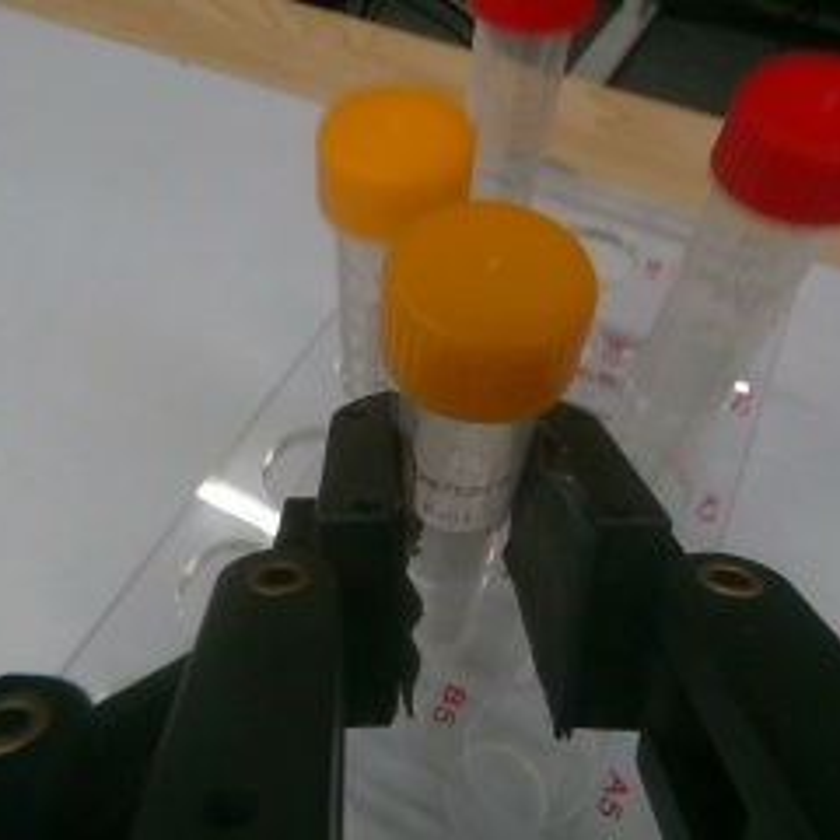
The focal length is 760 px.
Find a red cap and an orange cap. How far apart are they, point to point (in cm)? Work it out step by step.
Red cap: pixel (820, 131), depth ≈ 8.8 cm
Orange cap: pixel (491, 274), depth ≈ 5.9 cm
Difference across the image ≈ 4.8 cm
Depth difference = 8.8 − 5.9 = 2.9 cm
Total distance = √(difference across the image² + depth difference²) = √(4.8² + 2.9²) = 5.6 cm
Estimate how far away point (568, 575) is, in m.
0.077
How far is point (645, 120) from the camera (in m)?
0.330
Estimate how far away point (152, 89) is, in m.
0.310
